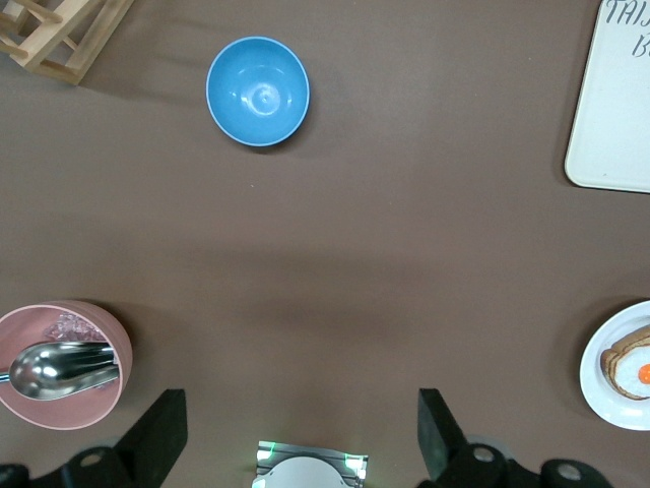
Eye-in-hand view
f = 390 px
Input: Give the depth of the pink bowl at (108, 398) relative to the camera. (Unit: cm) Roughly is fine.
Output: Looks like 61 cm.
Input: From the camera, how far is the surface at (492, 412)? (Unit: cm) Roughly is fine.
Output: 66 cm, roughly.
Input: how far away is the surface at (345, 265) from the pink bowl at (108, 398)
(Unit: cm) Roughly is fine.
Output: Best guess: 42 cm.
